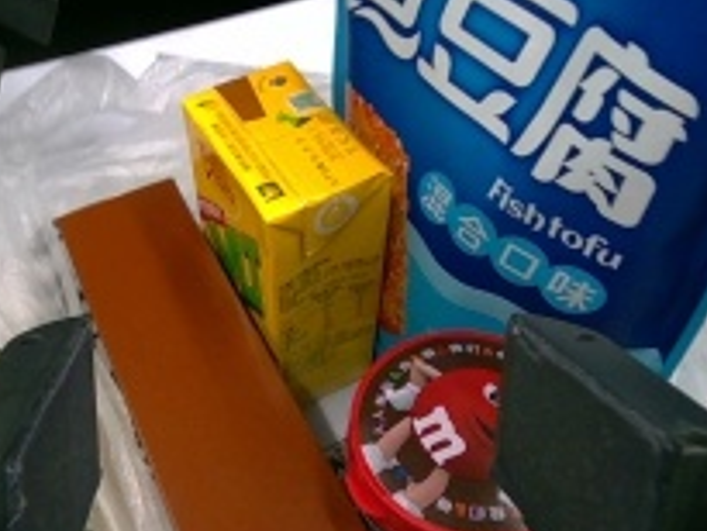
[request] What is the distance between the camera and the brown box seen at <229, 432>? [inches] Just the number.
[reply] 9
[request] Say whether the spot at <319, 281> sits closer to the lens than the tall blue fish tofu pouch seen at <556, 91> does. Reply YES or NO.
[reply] NO.
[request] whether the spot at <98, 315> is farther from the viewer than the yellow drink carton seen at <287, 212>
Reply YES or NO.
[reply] YES.
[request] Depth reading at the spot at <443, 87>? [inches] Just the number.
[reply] 8
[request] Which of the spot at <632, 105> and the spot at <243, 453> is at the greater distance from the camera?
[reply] spot at <243, 453>
